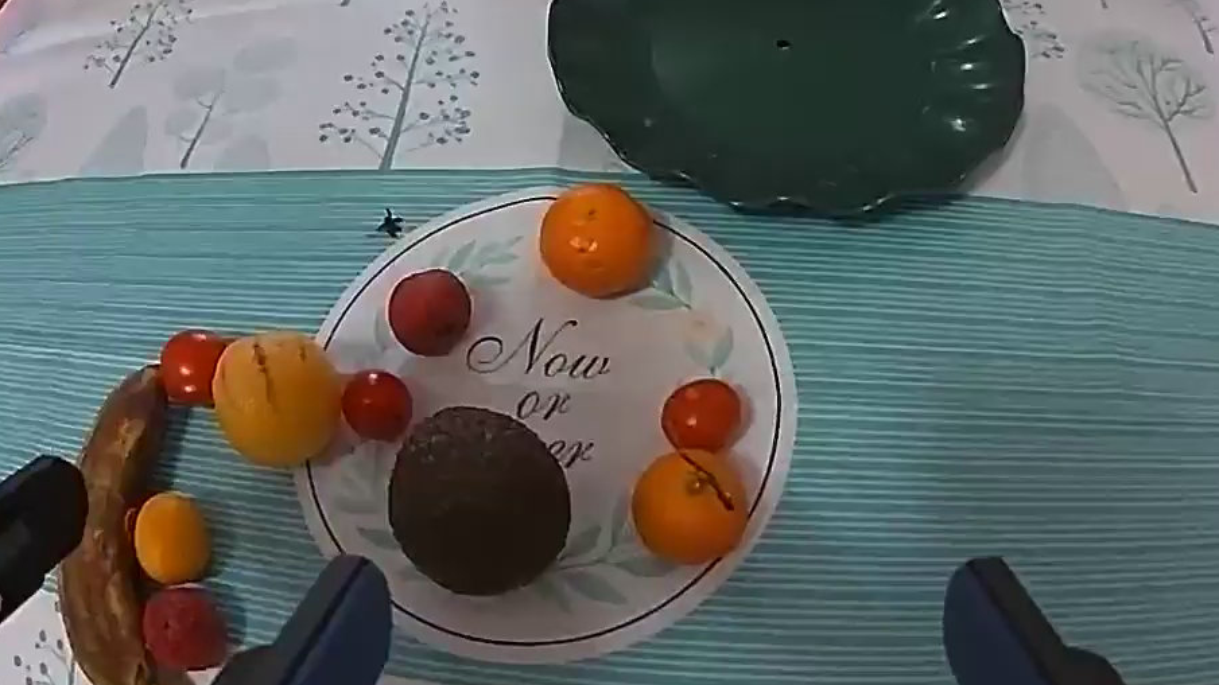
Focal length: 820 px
With respect to the camera, is the dark rough fruit at pixel x=480, y=506 moved farther or closer when it's brought to the green plate at pixel x=780, y=50?
A: farther
B: closer
A

So the gripper opens to 2.9 centimeters. Is the dark rough fruit at pixel x=480, y=506 too wide for it?
A: No
B: Yes
B

Against the green plate at pixel x=780, y=50, is the dark rough fruit at pixel x=480, y=506 positioned right or left in this shot?
A: right
B: left
B

In image coordinates, must the green plate at pixel x=780, y=50 move up or down to reach the dark rough fruit at pixel x=480, y=506?
A: down
B: up
A

